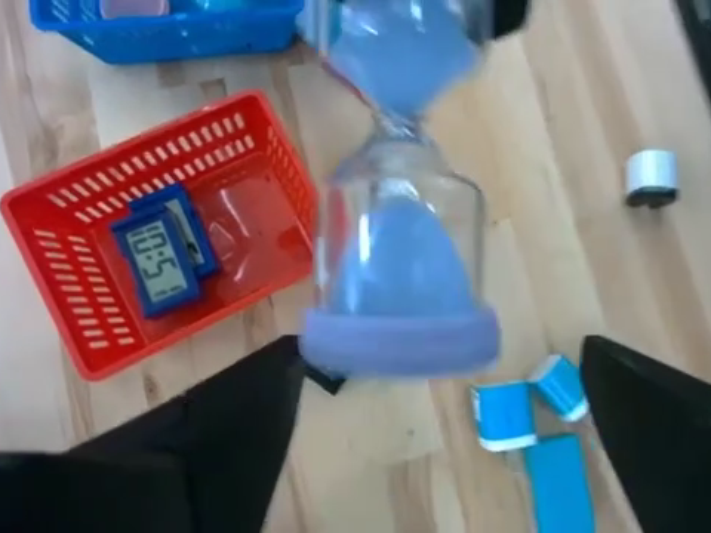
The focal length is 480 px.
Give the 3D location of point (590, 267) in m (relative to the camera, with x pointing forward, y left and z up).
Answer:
(0.328, -0.169, -0.001)

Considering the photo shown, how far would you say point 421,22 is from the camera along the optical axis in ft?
0.270

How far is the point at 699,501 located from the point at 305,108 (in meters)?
0.323

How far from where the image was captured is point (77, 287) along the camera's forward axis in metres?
0.284

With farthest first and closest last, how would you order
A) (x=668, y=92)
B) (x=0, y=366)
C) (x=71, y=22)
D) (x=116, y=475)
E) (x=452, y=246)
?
(x=668, y=92) → (x=0, y=366) → (x=71, y=22) → (x=452, y=246) → (x=116, y=475)

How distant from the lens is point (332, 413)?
0.309 m

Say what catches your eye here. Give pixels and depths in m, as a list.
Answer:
- small clock [162,264]: 0.294 m
- red tray [61,296]: 0.268 m

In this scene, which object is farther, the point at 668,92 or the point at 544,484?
the point at 668,92

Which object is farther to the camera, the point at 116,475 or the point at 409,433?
the point at 409,433

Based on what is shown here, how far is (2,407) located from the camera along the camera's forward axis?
1.007 ft

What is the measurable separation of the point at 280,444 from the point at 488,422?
0.222 metres

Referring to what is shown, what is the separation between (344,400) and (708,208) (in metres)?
0.306

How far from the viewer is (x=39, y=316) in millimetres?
316

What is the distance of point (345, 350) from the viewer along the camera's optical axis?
86 millimetres

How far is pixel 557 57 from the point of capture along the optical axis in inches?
13.93

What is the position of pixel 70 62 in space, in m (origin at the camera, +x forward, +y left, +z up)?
(0.344, 0.191, 0.137)

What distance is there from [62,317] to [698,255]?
411mm

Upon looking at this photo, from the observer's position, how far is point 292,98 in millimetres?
343
